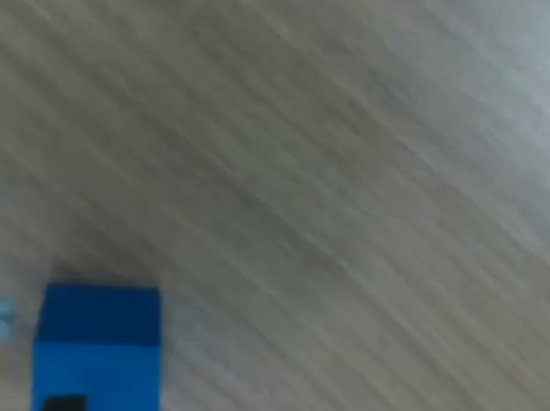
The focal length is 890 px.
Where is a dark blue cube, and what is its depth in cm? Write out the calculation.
Position in the image: (98, 333)
Edges: (34, 367), (161, 372)
Size in the image = sqrt((161 - 34)^2 + (372 - 367)^2) = 127 px
Physical size ≈ 2.5 cm
Depth = focal length * physical size / size in the image = 890 * 2.5 / 127 = 17.5 cm
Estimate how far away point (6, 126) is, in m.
0.19
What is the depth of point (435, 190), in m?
0.19
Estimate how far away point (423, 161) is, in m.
0.19
